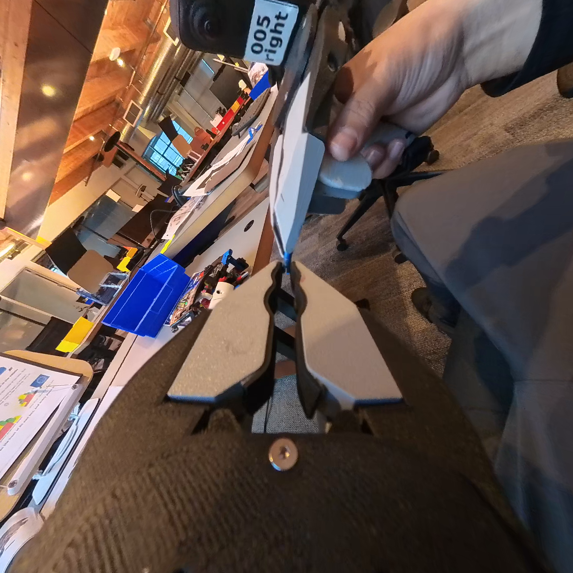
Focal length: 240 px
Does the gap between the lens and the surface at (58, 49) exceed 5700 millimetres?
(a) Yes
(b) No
b
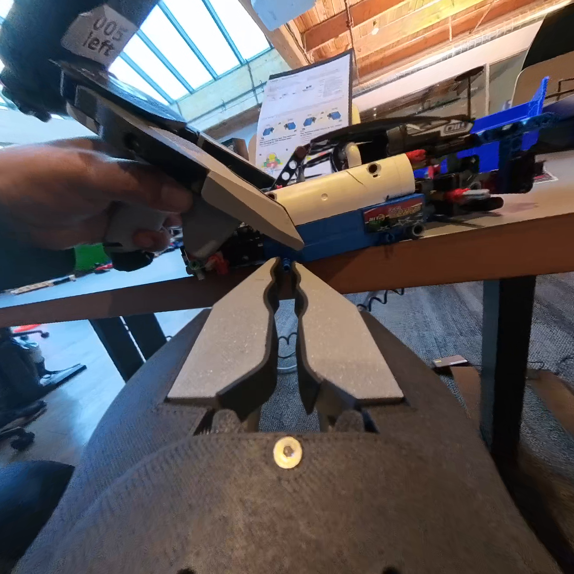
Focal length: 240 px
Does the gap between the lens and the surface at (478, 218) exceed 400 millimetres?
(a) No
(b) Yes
a
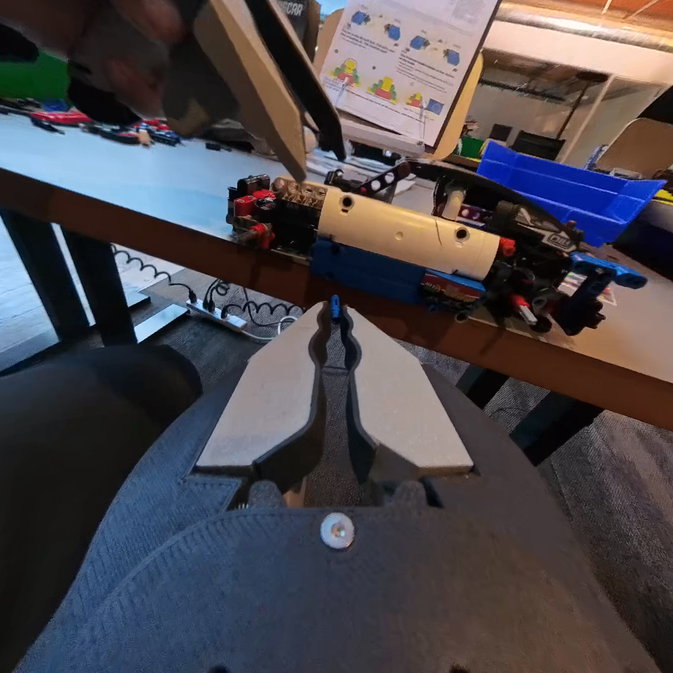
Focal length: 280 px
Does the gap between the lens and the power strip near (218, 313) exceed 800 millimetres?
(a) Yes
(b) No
a
